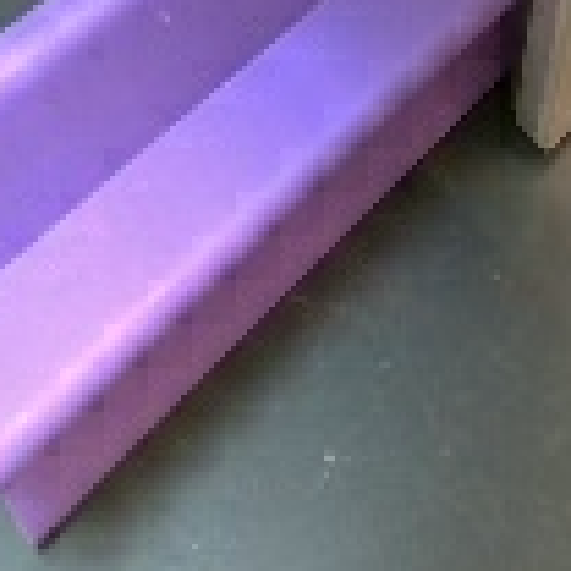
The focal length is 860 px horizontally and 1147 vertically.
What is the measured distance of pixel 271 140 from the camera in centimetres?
12.2

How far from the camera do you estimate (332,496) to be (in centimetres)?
11.3

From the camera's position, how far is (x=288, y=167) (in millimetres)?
119

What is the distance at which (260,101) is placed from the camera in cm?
12.6

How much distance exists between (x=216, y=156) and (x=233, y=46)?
14 mm

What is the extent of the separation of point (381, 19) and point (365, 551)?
60 millimetres

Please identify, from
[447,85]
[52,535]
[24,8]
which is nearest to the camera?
[52,535]

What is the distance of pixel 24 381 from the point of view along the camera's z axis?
0.110 meters

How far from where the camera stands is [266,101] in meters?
0.126

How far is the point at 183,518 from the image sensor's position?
11.4 centimetres

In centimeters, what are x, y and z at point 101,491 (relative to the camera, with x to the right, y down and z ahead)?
(-2.3, 1.9, 11.6)

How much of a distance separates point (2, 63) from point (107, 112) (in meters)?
0.014

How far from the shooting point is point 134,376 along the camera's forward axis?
0.377 ft

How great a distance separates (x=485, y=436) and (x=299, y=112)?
0.141ft

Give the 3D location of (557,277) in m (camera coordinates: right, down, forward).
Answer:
(0.040, -0.001, 0.124)

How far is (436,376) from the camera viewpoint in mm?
119

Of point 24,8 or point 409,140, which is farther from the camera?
point 24,8

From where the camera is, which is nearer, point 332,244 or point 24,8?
point 332,244

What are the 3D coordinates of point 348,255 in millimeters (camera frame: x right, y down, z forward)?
(10, -3, 129)

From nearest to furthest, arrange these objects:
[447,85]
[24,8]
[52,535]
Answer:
1. [52,535]
2. [447,85]
3. [24,8]

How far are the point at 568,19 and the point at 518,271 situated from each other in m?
0.029
